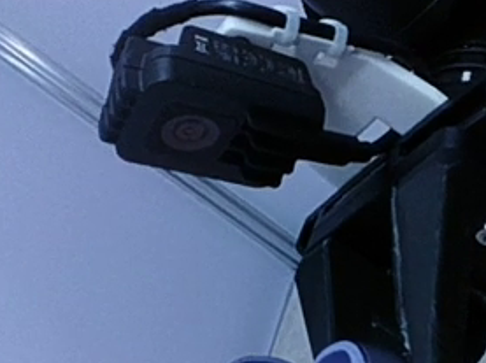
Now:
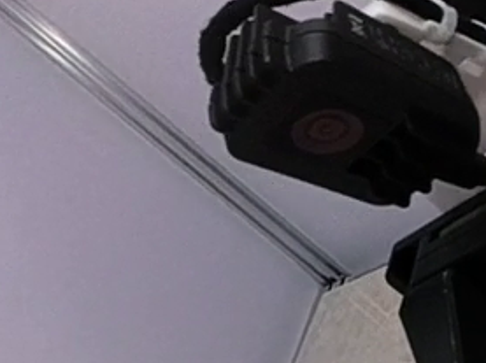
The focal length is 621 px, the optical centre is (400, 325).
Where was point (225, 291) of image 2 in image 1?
[199, 284]
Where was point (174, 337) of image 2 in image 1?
[151, 332]
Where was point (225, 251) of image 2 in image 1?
[197, 244]
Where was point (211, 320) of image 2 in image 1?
[187, 313]
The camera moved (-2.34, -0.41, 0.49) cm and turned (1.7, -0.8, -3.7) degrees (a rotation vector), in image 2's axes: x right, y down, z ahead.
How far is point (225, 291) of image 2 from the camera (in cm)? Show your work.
Same point in image 1: (199, 284)
Lens distortion: too large to triangulate
Depth ≈ 85.4 cm
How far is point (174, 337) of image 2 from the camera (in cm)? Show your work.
Same point in image 1: (151, 332)
Lens distortion: too large to triangulate
Depth ≈ 77.8 cm
